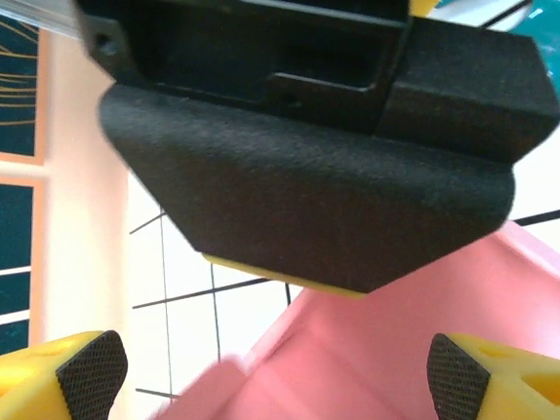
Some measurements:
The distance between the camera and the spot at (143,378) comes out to 455 millimeters.
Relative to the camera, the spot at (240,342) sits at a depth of 324 millimeters.
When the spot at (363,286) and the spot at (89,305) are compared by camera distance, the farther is the spot at (89,305).
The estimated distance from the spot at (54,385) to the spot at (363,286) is 60 millimeters.
